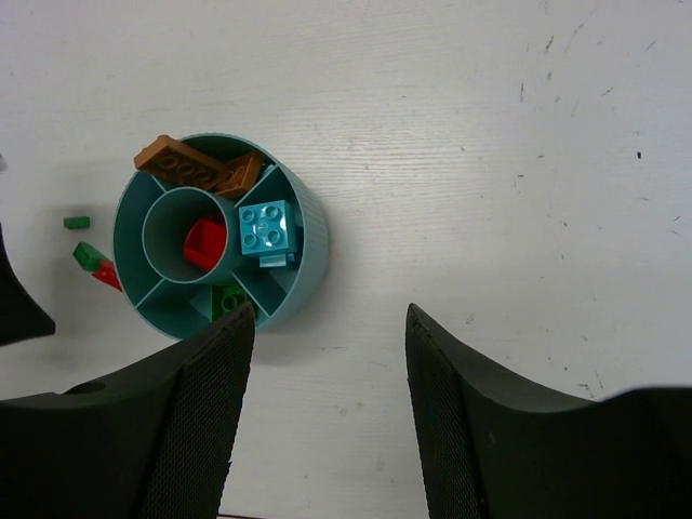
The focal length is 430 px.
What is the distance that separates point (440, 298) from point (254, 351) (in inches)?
6.82

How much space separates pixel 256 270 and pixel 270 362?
0.11 metres

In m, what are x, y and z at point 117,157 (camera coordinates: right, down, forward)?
(-0.228, -0.108, 0.419)

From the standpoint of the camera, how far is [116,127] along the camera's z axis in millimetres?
420

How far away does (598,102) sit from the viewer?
335 mm

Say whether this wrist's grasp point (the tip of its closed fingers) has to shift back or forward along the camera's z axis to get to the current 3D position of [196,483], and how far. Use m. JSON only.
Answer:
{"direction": "back", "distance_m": 0.057}

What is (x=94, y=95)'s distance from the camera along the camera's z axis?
0.43 m

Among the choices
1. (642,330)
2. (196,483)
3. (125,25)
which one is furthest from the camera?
(125,25)

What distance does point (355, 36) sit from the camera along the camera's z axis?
37.6cm

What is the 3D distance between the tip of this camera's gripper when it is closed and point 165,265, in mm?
180

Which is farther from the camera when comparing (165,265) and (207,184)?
(207,184)

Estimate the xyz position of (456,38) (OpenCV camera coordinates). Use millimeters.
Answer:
(94, -194, 358)

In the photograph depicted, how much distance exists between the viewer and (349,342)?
0.37 m

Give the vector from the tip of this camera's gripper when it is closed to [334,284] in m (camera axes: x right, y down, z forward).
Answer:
(-0.004, 0.000, 0.224)

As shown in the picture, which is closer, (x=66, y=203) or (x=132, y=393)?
(x=132, y=393)

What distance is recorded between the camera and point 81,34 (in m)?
0.43

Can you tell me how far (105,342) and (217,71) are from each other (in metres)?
0.29

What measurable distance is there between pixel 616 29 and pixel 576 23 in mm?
30

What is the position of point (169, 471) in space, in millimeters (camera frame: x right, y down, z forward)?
(-33, 39, 79)

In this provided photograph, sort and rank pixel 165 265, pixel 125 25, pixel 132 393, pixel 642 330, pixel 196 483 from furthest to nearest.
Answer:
pixel 125 25 → pixel 642 330 → pixel 165 265 → pixel 196 483 → pixel 132 393

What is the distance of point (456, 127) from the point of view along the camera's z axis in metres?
0.36

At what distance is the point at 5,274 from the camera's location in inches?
12.94

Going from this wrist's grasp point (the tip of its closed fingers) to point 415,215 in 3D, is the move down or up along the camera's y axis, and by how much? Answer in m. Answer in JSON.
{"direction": "up", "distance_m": 0.059}

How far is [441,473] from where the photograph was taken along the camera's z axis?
0.09m

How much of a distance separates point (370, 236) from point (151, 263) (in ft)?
0.58

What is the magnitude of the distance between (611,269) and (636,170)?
8.0 cm

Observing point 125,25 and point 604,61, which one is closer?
point 604,61
